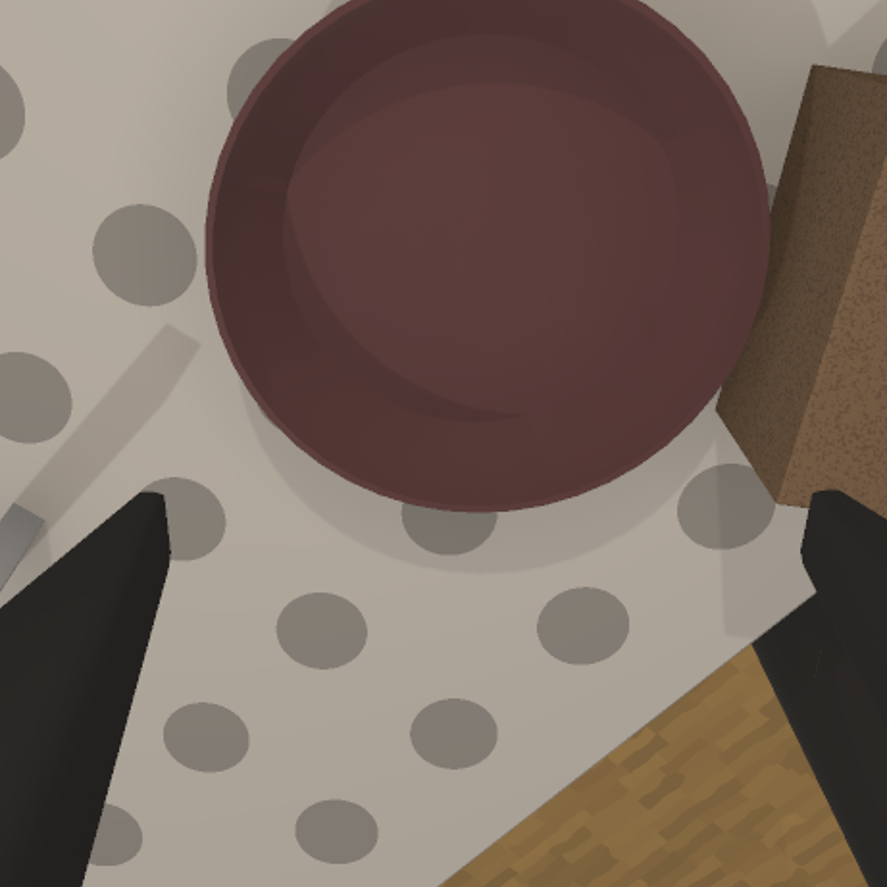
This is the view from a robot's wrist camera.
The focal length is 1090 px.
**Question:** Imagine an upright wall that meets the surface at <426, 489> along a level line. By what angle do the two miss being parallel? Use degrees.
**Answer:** 26°

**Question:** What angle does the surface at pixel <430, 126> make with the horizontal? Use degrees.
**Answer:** 0°

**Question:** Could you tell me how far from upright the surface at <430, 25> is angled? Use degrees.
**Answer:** 37°

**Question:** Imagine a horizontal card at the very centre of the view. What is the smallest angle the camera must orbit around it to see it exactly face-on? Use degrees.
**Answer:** 25°

